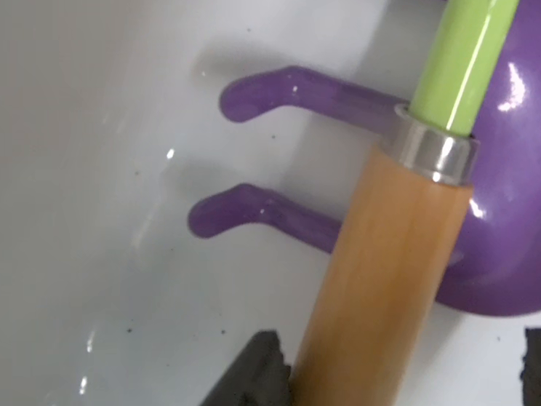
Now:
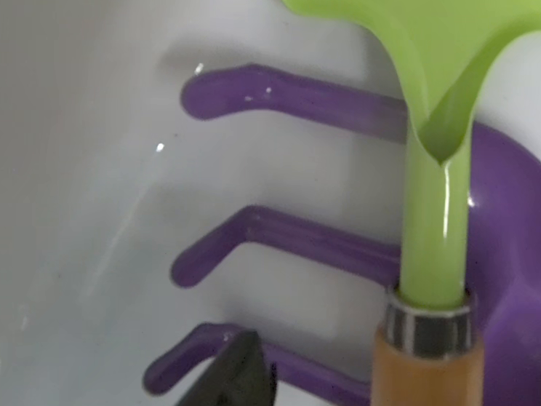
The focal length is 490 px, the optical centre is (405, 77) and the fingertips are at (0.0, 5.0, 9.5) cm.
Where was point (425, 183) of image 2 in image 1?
[468, 10]
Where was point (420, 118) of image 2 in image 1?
out of view
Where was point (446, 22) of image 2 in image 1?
out of view
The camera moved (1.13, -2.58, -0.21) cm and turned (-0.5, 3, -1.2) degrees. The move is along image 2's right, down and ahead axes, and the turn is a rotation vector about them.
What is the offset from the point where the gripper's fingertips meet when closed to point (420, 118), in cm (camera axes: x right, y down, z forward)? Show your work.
Match in image 1: out of view, so can't triangulate
Depth ≈ 9.5 cm
Right of the camera = (x − centre x) × depth ÷ focal length = (420 − 405) × 9.5 ÷ 490 = 0.3 cm
Down from the camera = (y − centre y) × depth ÷ focal length = (118 − 77) × 9.5 ÷ 490 = 0.8 cm
From the fingertips = (right, down, depth) − fingertips = (0.3, 0.8, 9.5) − (0.0, 5.0, 9.5) = (0.3, -4.2, 0.0) cm
Between the fingers? no
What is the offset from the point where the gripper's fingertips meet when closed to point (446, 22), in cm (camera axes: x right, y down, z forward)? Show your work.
Match in image 1: out of view, so can't triangulate
Depth ≈ 9.2 cm
Right of the camera = (x − centre x) × depth ÷ focal length = (446 − 405) × 9.2 ÷ 490 = 0.8 cm
Down from the camera = (y − centre y) × depth ÷ focal length = (22 − 77) × 9.2 ÷ 490 = -1.0 cm
From the fingertips = (right, down, depth) − fingertips = (0.8, -1.0, 9.2) − (0.0, 5.0, 9.5) = (0.8, -6.0, -0.3) cm
Between the fingers? no
